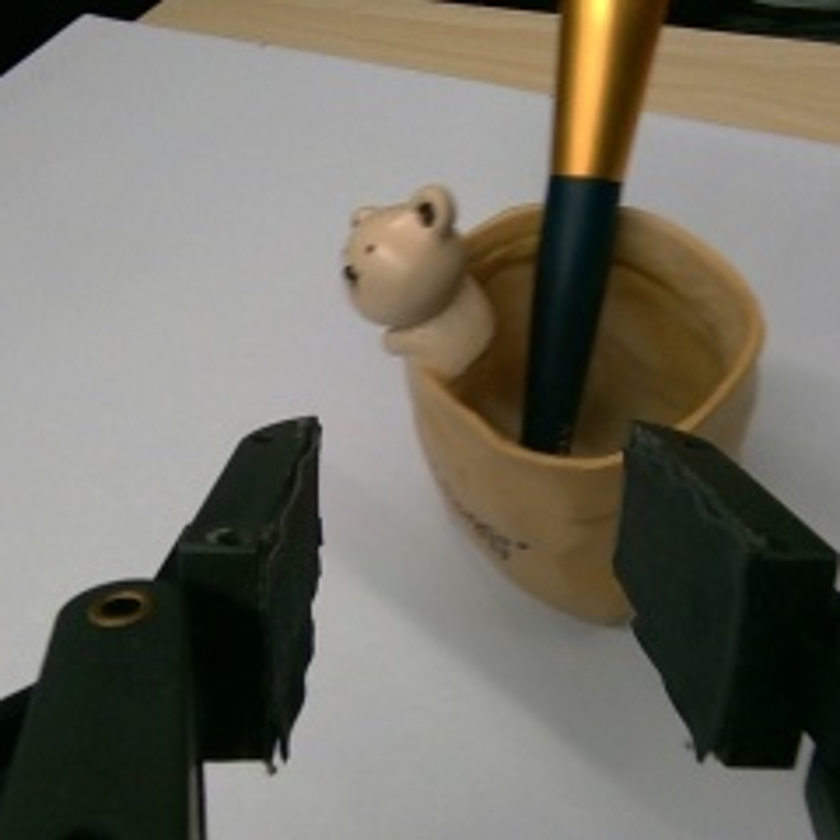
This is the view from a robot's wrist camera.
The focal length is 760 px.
**Question:** Which half of the picture would contain the tan cup seen at (680, 330), left or right, after a flip that keeps the left and right edges where they are?
**Answer:** right

**Question:** Measured horizontally, which is nearer the left border of the photo: the bear figurine seen at (414, 288) or the tan cup seen at (680, 330)?
**Answer:** the bear figurine

